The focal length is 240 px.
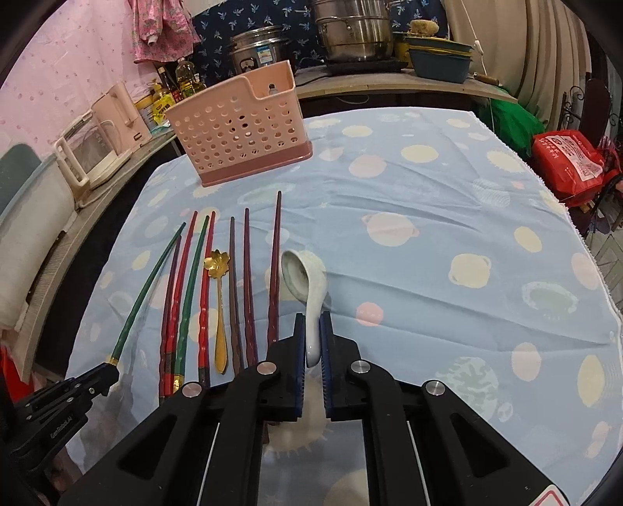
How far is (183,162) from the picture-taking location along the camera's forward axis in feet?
1.556

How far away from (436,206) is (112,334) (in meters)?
0.391

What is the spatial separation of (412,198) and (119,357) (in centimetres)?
35.1

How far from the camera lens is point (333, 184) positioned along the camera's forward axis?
10.60 inches

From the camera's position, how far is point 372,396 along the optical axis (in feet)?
0.188

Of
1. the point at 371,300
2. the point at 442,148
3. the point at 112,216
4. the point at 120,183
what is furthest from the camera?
the point at 112,216

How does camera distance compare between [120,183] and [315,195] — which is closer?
[315,195]

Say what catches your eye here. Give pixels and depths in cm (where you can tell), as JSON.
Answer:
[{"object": "holder", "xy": [237, 131], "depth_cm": 28.3}, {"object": "white ceramic spoon", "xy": [301, 273], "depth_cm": 15.5}, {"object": "pink kettle", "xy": [97, 151]}, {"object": "red bag", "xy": [571, 163]}, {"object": "gold flower-shaped spoon", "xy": [220, 303], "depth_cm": 20.2}]

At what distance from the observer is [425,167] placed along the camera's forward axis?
258 millimetres

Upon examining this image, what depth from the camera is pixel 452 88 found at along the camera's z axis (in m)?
0.457

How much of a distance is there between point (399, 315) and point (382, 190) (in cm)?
14.4

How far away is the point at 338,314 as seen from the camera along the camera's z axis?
0.564 ft

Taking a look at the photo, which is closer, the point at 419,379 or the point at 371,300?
the point at 419,379

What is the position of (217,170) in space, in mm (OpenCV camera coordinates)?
(-147, -140, 332)

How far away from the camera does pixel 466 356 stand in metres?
0.129

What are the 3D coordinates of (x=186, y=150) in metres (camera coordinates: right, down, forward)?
(-0.193, -0.169, 0.303)

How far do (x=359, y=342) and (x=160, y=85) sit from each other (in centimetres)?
111.3

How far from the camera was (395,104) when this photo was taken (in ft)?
2.049
